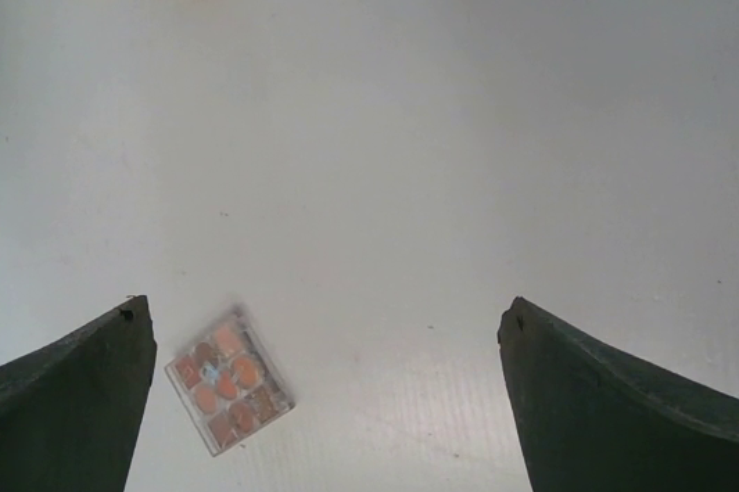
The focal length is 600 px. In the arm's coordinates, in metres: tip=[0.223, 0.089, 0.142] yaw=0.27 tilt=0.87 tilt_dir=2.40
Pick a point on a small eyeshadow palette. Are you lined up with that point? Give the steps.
Small eyeshadow palette: at (236, 398)
Going straight down, the gripper lands at: (495, 226)
Gap right in the picture ≈ -0.147 m
Gap up in the picture ≈ -0.116 m
Picture right, in the arm's axes = (cos(yaw), sin(yaw)) = (cos(0.27), sin(0.27)) = (0.964, 0.267)
Picture up, in the arm's axes = (-sin(yaw), cos(yaw)) = (-0.267, 0.964)
Move = gap right × picture right + gap up × picture up = -0.147 × (0.964, 0.267) + (-0.116) × (-0.267, 0.964) = (-0.111, -0.151) m
Goal = tip + move = (0.223, 0.089) + (-0.111, -0.151) = (0.112, -0.062) m
Distance to move = √((-0.111)² + (-0.151)²) = 0.187 m
Lined up (within 0.02 m)? 0.187 ≥ 0.02, so no
